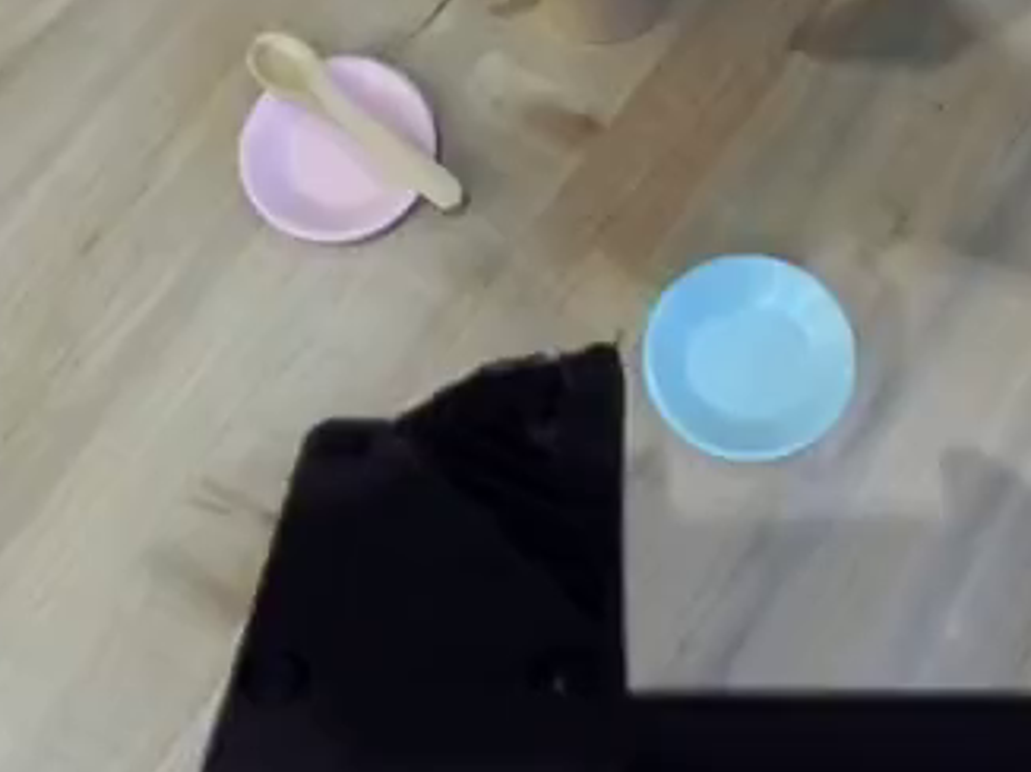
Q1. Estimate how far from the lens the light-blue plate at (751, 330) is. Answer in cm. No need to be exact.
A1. 44 centimetres

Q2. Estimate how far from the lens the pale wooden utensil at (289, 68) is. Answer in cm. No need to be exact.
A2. 47 centimetres

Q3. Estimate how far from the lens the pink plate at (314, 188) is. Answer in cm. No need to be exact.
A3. 46 centimetres

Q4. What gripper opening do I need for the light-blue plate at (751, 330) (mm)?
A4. 78 millimetres

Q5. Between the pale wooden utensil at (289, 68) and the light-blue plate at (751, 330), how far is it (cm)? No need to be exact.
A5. 21 centimetres

